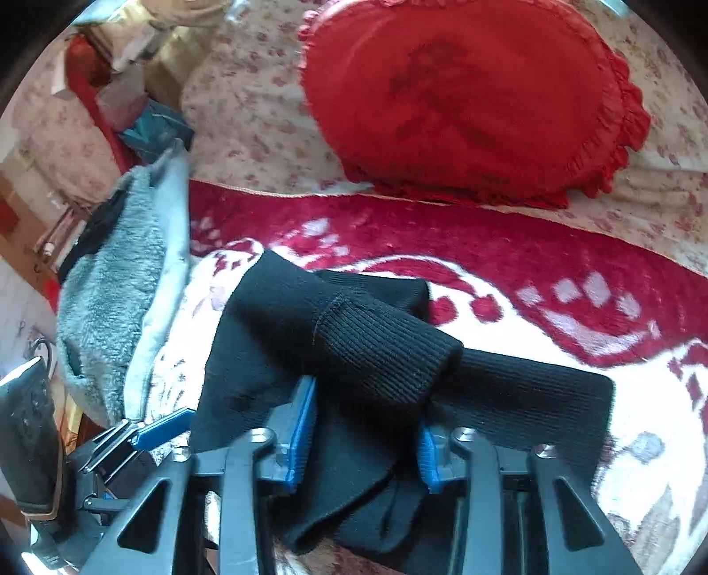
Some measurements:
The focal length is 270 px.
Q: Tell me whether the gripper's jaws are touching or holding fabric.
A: Yes, the jaws are at a piece of dark fabric.
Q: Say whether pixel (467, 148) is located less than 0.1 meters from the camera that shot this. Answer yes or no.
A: no
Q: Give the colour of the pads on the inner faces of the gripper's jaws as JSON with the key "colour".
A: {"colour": "blue"}
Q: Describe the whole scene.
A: Gripper jaws with blue pads reach into a bundle of dark ribbed fabric lying on a patterned red and white blanket. Behind it, a frilled cushion rests against floral fabric. A fluffy grey garment or cloth lies to the left, with assorted clutter beyond it.
